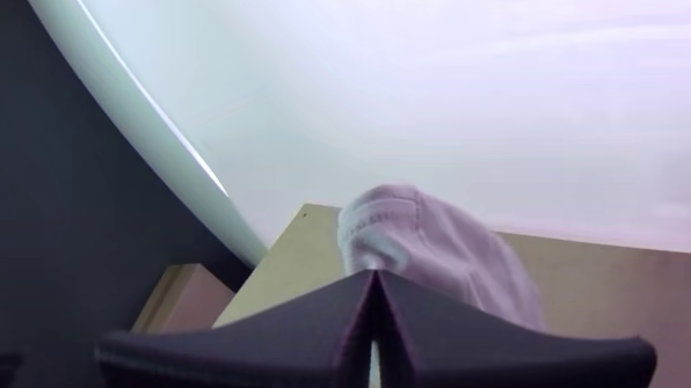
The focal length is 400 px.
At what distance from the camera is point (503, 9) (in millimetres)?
288

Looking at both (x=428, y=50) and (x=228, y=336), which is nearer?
(x=228, y=336)

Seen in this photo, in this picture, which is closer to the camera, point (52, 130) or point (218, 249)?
point (52, 130)

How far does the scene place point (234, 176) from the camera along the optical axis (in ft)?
3.051

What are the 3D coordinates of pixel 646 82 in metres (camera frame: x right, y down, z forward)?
(0.247, -0.090, 0.250)

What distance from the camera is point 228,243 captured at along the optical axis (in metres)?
1.635

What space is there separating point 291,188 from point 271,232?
1.111 ft

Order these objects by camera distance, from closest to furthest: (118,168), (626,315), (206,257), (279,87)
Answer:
1. (626,315)
2. (279,87)
3. (118,168)
4. (206,257)

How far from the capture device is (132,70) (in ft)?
2.767

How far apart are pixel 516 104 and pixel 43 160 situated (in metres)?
1.516

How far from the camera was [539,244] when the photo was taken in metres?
0.430

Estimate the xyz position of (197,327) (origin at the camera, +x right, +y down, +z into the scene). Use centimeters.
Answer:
(-53.1, 47.7, 130.0)

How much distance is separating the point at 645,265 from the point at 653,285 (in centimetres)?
2.7

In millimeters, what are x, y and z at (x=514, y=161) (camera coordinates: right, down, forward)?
(184, -35, 408)

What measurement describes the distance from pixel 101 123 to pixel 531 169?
1.500 m

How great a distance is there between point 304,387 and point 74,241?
1591mm

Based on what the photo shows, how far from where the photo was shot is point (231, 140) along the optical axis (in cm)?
79.2

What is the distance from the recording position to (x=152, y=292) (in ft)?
4.728

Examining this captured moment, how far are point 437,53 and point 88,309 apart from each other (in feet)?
5.016

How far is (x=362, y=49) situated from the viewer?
41.5cm

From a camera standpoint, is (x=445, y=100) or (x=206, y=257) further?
(x=206, y=257)

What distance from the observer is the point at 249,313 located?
0.619 meters

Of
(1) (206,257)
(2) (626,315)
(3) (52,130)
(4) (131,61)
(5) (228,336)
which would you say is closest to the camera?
(5) (228,336)
